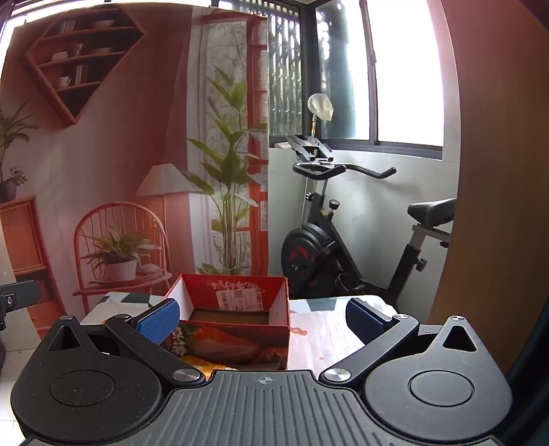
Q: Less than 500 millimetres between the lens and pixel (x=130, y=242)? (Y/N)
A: N
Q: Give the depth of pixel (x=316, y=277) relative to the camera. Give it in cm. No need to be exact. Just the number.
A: 140
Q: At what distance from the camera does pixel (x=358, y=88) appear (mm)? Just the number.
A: 1397
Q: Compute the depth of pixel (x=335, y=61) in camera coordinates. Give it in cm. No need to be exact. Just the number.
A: 151
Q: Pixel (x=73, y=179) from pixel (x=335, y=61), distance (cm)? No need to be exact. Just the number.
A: 182
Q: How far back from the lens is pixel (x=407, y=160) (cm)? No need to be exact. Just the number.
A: 108
